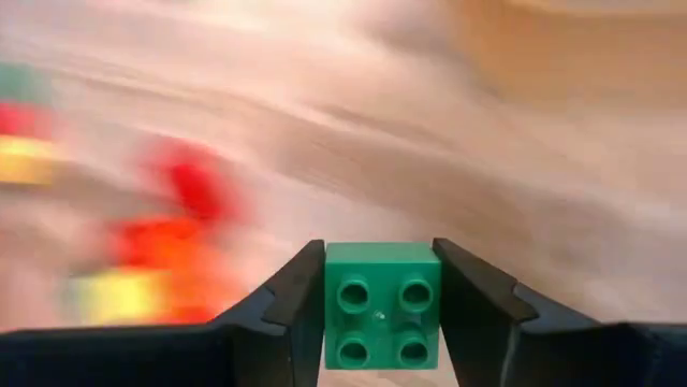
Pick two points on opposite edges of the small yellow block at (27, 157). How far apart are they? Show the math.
Real span ~ 4.0 cm
Edge pixels: (27, 139), (27, 183)
Span in the image = 183 - 139 = 44 px
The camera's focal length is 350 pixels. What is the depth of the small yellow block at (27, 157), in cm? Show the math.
Distance from the camera = focal length * real span / span in the image = 350 * 4.0 / 44 = 31.8 cm
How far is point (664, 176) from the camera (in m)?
0.158
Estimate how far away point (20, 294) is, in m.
0.291
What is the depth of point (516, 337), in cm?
5.8
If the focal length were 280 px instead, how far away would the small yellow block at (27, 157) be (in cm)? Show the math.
Distance from the camera = focal length * real span / span in the image = 280 * 4.0 / 44 = 25.5 cm
